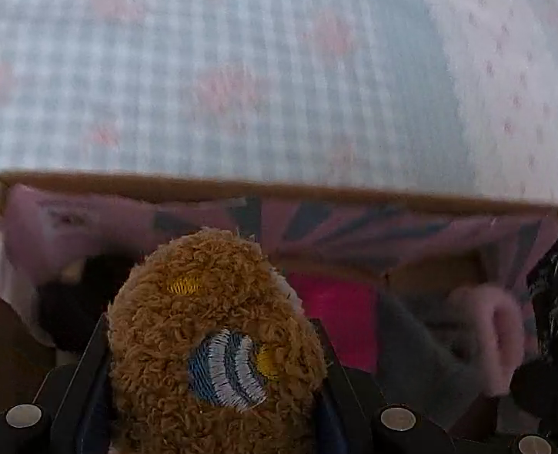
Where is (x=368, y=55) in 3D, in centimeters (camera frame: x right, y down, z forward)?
(7.6, -14.0, 36.9)

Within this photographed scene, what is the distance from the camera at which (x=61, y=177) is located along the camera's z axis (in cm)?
17.4

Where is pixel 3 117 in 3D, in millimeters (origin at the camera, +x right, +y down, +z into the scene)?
(-177, -71, 265)

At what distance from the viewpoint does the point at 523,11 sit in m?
0.473

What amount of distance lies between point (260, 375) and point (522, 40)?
1.686 feet

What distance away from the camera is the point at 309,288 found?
23.4 centimetres

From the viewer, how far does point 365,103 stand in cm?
35.4

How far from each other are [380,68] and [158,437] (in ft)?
1.142

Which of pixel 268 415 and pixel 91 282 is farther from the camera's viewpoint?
pixel 91 282

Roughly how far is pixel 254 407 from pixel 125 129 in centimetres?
24.1

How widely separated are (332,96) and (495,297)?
184mm

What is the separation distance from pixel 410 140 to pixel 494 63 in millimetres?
162

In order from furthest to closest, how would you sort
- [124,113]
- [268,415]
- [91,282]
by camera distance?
[124,113] > [91,282] > [268,415]

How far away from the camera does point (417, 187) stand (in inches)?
13.69

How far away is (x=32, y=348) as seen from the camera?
195mm

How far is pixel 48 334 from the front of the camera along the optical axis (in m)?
0.214

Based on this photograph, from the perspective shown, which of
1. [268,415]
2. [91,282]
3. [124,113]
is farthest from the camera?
[124,113]

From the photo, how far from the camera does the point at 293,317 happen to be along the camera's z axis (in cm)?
10.0

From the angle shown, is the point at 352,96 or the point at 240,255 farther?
the point at 352,96

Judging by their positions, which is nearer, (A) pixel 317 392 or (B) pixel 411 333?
(A) pixel 317 392

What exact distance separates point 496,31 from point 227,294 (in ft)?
1.562

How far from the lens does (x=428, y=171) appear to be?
35.5 cm

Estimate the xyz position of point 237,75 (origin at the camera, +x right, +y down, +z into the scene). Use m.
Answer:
(-0.028, -0.108, 0.325)
